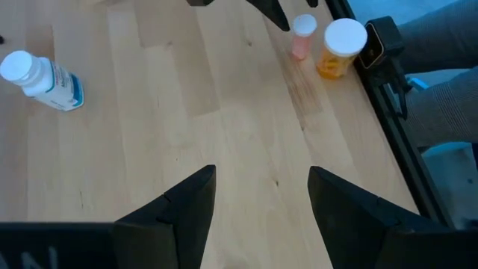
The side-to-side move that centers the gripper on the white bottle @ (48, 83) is twenty-five centimetres left.
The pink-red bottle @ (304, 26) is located twenty-three centimetres from the end effector's fingertips.
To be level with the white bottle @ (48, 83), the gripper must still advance twenty centimetres.
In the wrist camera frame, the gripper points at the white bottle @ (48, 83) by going up.
